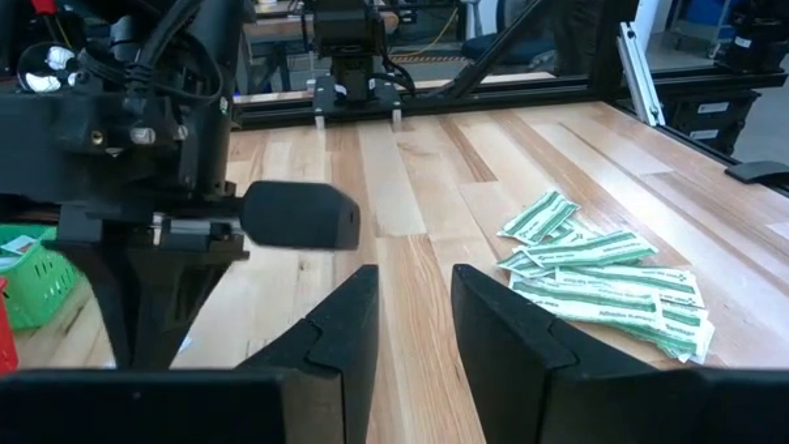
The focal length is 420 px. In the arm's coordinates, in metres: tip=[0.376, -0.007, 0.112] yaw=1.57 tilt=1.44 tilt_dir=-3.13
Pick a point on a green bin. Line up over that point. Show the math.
Green bin: pixel (43, 274)
Spot straight below the gripper: below the picture
Error right in the picture: about -0.235 m
Error up in the picture: about 0.132 m
Picture right, in the arm's axes = (cos(yaw), sin(yaw)) = (cos(1.57), sin(1.57)) = (0.001, 1.000)
Picture up, in the arm's axes = (-sin(yaw), cos(yaw)) = (-1.000, 0.001)
Move = error right * picture right + error up * picture up = -0.235 * (0.001, 1.000) + 0.132 * (-1.000, 0.001) = (-0.132, -0.235) m
Goal = tip + move = (0.376, -0.007) + (-0.132, -0.235) = (0.244, -0.242) m
Distance to move = sqrt((-0.132)^2 + (-0.235)^2) = 0.270 m
Lined up before the move (within 0.02 m)? 0.270 >= 0.02, so no
